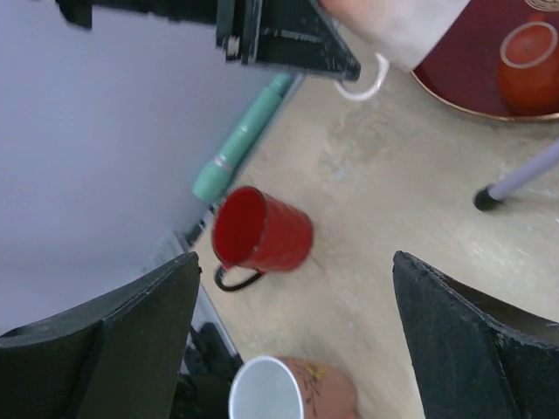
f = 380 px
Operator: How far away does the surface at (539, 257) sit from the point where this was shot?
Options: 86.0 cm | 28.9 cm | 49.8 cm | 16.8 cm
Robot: 28.9 cm
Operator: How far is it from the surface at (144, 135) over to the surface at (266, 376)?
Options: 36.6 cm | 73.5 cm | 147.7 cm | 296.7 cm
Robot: 36.6 cm
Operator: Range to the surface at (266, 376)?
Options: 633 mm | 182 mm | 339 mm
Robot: 339 mm
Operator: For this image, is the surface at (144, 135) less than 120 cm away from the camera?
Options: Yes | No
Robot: Yes
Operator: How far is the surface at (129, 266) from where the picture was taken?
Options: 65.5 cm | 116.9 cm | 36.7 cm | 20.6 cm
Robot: 65.5 cm
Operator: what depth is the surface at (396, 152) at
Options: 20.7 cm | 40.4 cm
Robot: 40.4 cm
